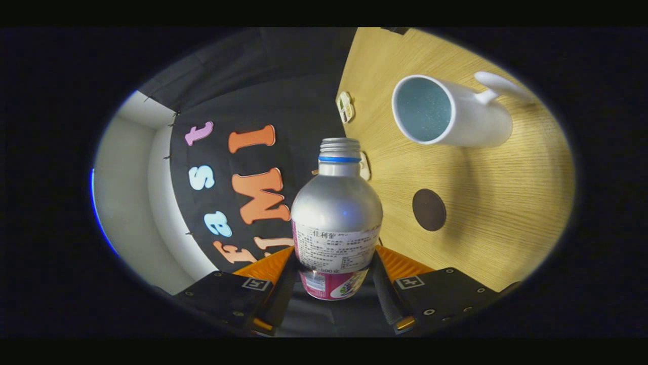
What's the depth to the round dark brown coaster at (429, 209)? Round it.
The round dark brown coaster at (429, 209) lies at roughly 30 cm from the camera.
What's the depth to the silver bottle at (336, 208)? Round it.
The silver bottle at (336, 208) lies at roughly 9 cm from the camera.
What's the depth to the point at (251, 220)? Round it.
The point at (251, 220) lies at roughly 92 cm from the camera.
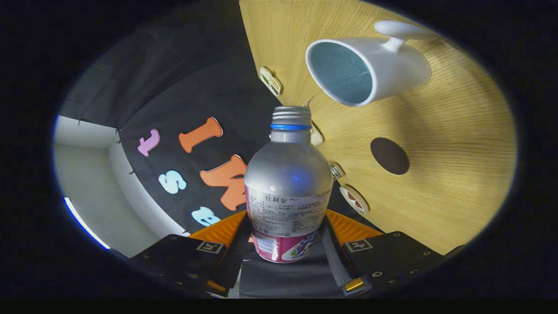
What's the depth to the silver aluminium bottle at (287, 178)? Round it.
The silver aluminium bottle at (287, 178) lies at roughly 9 cm from the camera.
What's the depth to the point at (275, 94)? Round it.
The point at (275, 94) lies at roughly 58 cm from the camera.
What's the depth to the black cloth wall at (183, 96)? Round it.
The black cloth wall at (183, 96) lies at roughly 71 cm from the camera.
